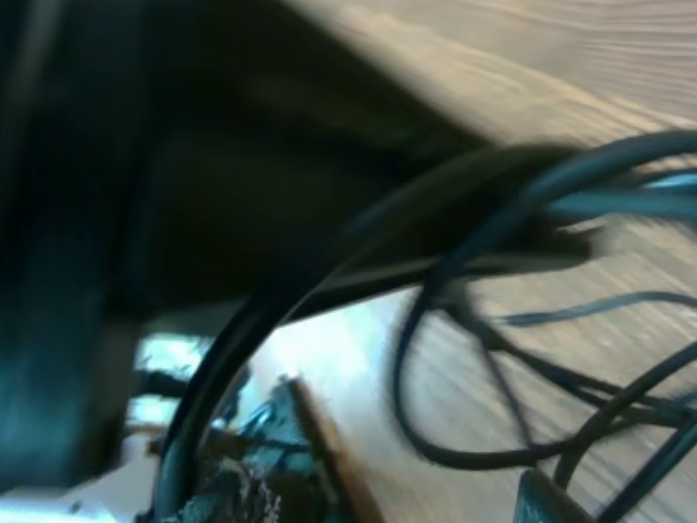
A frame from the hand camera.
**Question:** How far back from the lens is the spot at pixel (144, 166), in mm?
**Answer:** About 74 mm.

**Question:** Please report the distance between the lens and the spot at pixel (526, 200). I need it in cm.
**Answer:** About 9.4 cm.

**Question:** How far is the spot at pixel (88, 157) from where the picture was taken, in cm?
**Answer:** About 7.3 cm.

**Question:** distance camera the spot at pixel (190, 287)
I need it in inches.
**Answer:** About 3.0 in.

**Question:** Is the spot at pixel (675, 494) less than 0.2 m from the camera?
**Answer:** No.

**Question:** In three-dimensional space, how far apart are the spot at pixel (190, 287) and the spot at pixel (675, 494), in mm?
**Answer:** About 301 mm.

